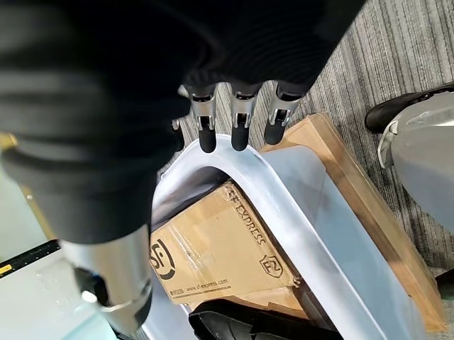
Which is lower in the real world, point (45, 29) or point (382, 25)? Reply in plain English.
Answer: Point (382, 25) is lower.
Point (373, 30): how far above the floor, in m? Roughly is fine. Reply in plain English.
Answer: Its height is 0.00 m.
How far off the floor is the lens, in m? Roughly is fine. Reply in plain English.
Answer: It's 0.64 m up.
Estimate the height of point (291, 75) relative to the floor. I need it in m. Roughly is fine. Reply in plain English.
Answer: It's 0.56 m up.
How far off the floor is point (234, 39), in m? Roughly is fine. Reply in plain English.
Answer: It's 0.58 m up.
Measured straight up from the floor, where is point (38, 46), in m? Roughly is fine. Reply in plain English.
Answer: Its height is 0.62 m.
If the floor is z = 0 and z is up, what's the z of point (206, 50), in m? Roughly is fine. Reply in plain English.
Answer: Its height is 0.59 m.
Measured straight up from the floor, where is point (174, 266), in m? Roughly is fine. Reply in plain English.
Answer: Its height is 0.42 m.
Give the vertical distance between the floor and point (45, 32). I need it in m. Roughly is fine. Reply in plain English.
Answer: Its height is 0.62 m.
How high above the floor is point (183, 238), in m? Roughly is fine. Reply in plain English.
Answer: It's 0.42 m up.
